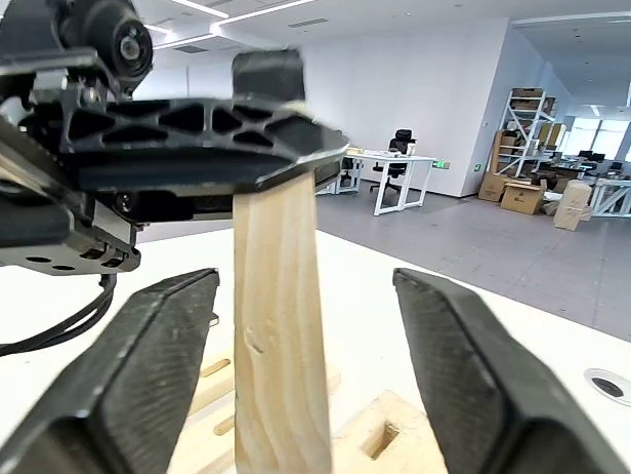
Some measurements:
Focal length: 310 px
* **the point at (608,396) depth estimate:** 13 inches.
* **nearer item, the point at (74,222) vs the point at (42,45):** The point at (74,222).
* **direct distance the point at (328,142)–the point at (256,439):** 4 inches.
